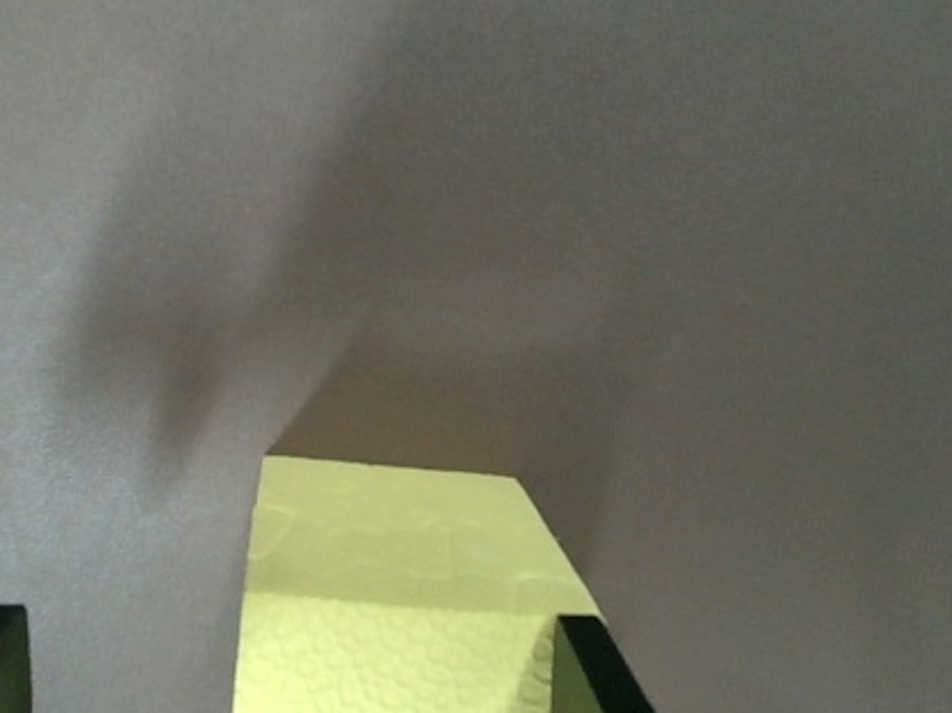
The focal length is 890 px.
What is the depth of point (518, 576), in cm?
15.8
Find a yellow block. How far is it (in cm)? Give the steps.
Position in the image: (410, 589)
Edges: (240, 659), (549, 688)
Apparent size = √((549 − 240)² + (688 − 659)²) = 310 px
Real size ≈ 5.1 cm
Distance = focal length × real size ÷ apparent size = 890 × 5.1 ÷ 310 = 14.6 cm
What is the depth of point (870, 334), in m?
0.205
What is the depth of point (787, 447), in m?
0.210
